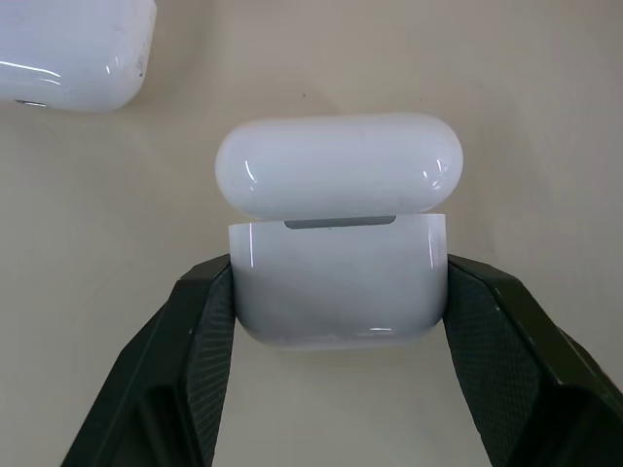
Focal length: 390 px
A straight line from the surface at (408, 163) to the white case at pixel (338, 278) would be 3 cm long.
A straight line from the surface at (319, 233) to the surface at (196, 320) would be 3 cm long.
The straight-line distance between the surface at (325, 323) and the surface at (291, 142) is 4 cm.
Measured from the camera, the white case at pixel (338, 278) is 8 cm away.
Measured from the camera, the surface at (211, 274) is 8 cm away.
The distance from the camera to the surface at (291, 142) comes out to 7 cm.
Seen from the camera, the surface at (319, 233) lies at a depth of 8 cm.
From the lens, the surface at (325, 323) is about 8 cm away.
